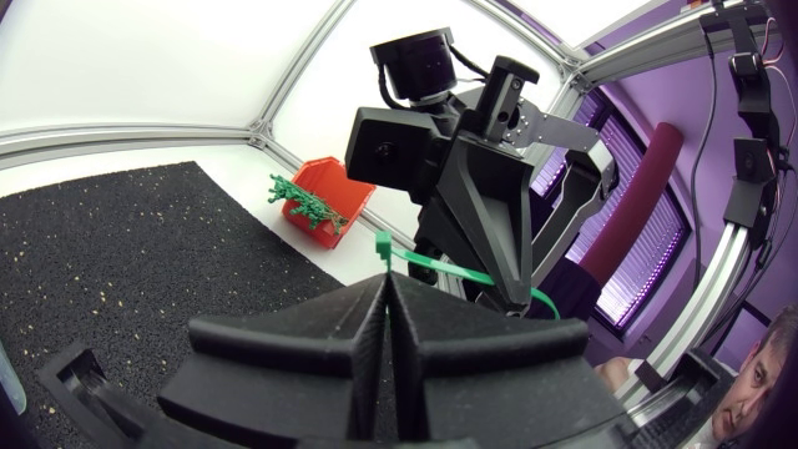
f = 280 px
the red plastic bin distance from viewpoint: 71.0 cm.
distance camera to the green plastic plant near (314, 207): 43.5 cm.
